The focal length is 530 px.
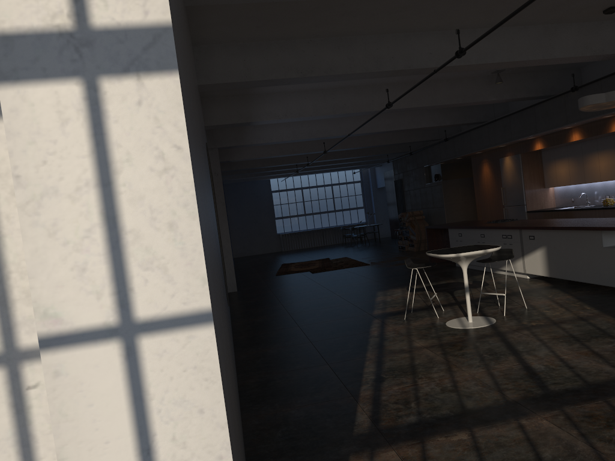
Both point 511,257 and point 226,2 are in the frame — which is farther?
point 511,257

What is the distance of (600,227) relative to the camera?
7.25 metres

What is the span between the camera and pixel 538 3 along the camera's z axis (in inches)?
271

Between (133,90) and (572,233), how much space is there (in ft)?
26.1

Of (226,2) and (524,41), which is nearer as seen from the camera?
(226,2)

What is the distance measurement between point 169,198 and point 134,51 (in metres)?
0.36

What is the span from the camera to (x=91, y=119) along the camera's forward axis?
126cm

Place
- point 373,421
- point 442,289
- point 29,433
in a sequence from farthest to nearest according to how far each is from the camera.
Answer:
point 442,289 → point 373,421 → point 29,433

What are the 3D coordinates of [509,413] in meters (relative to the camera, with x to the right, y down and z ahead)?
(1.32, 1.25, 3.90)

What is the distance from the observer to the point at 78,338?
1267mm

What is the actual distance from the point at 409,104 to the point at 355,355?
6170mm

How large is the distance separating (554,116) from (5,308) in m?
11.0

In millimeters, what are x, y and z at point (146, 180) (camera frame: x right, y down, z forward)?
(-445, -150, 1287)

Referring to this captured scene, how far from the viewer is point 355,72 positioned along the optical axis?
7282 mm

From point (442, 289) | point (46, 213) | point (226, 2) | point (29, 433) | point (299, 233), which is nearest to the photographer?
point (46, 213)

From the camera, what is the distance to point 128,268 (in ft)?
4.22

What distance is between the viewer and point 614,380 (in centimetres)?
428

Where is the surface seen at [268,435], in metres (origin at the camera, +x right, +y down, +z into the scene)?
(-0.47, 1.47, 4.05)

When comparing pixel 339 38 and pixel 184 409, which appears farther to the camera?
pixel 339 38

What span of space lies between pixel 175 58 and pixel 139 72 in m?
0.09

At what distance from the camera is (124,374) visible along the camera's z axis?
50.8 inches

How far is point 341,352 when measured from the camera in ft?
20.1

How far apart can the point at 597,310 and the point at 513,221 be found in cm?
460
